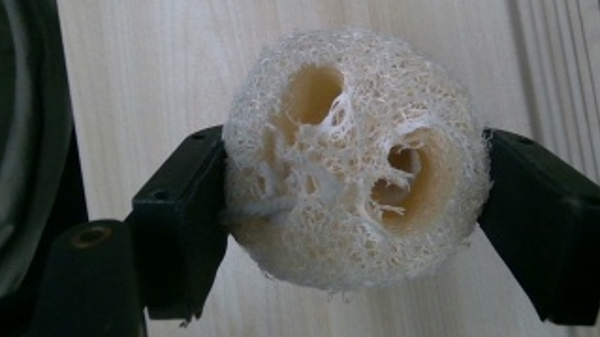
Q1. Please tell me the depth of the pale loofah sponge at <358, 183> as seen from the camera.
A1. 3.3 in

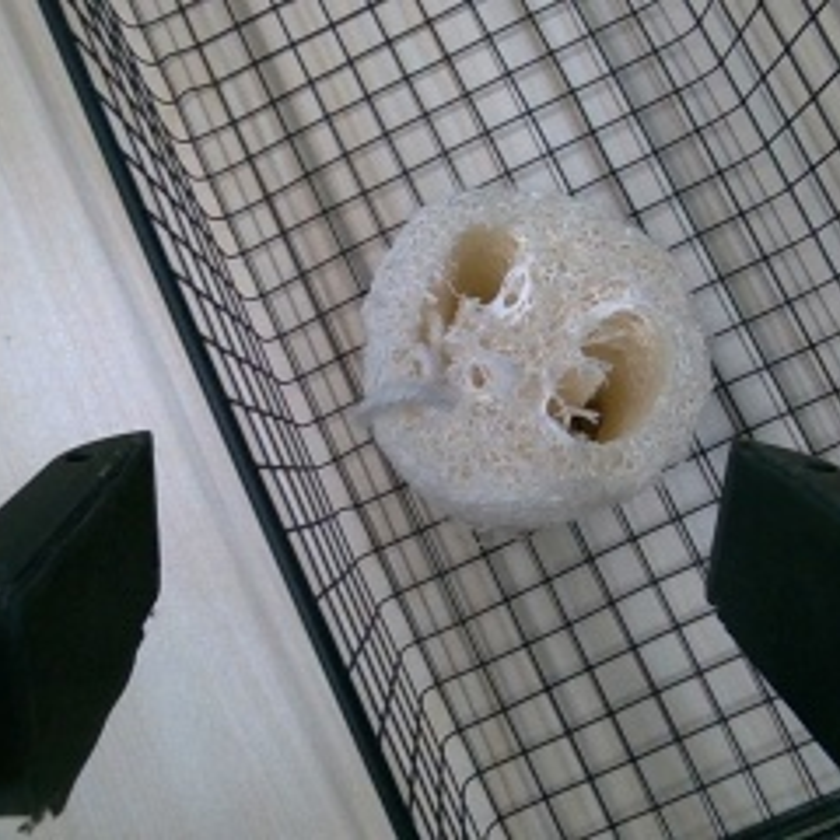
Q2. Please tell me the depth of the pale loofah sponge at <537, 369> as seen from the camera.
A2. 5.0 in

